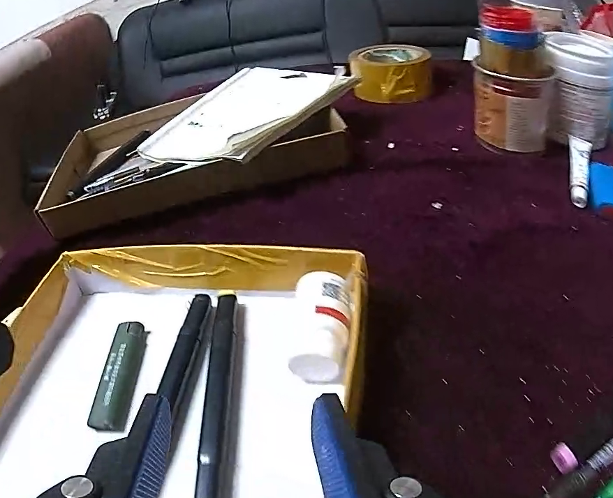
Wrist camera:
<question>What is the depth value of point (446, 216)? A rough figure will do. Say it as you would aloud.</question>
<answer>Thirty-three centimetres.</answer>
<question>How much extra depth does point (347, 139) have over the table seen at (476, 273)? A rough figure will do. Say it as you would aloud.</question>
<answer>Ten centimetres.</answer>
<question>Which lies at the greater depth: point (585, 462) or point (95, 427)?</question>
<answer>Point (95, 427).</answer>
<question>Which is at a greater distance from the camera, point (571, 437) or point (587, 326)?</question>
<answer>Point (587, 326).</answer>
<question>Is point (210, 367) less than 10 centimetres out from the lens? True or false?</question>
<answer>False.</answer>
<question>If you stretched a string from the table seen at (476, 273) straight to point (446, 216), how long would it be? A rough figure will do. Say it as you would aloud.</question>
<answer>Six centimetres.</answer>
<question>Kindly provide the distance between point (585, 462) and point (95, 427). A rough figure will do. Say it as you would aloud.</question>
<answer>Twenty-seven centimetres.</answer>
